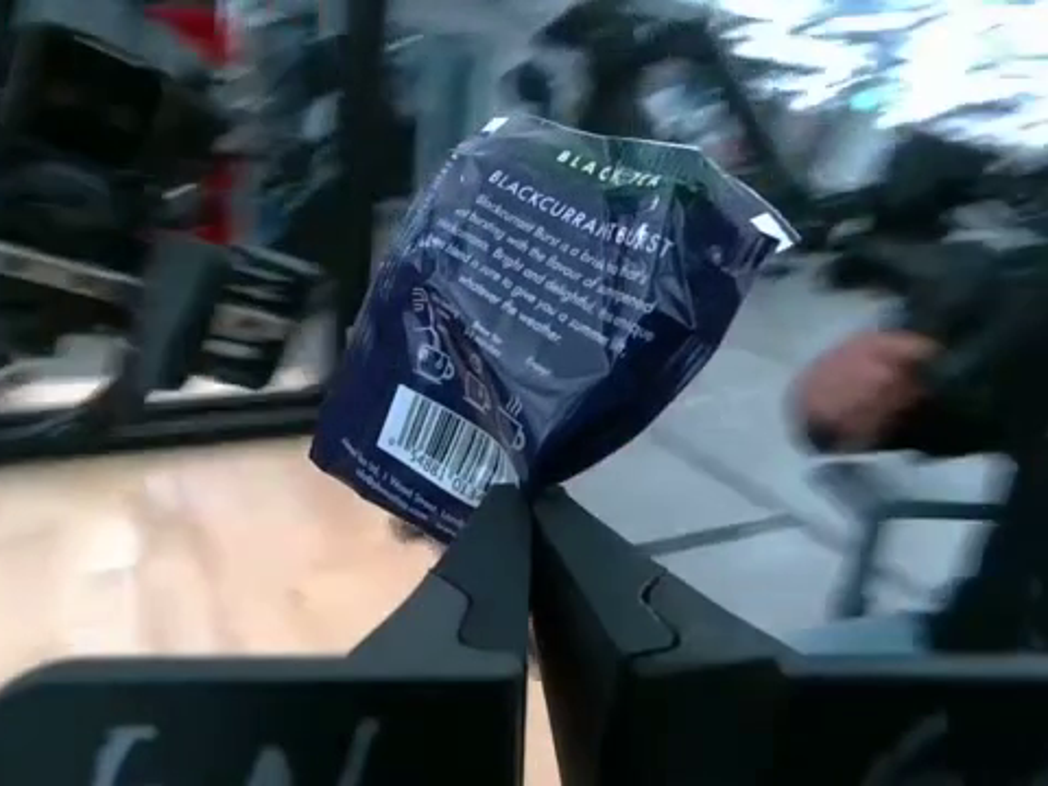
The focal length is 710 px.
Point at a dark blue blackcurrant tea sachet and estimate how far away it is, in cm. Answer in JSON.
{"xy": [538, 306], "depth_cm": 10.6}
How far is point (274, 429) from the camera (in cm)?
63.8
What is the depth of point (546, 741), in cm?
35.9
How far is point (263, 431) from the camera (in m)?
0.64
